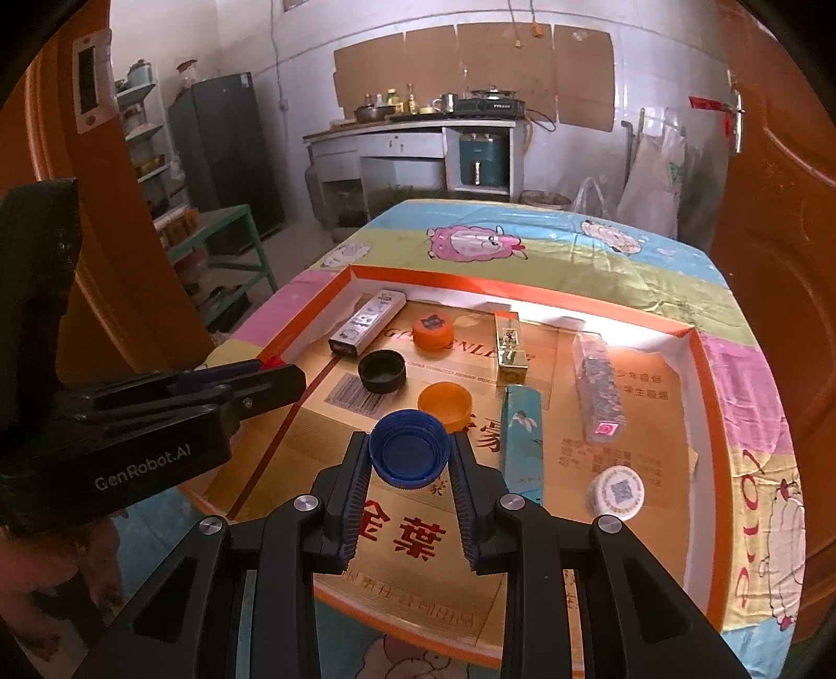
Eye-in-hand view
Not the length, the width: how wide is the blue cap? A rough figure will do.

1 inch.

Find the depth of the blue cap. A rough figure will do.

5 inches.

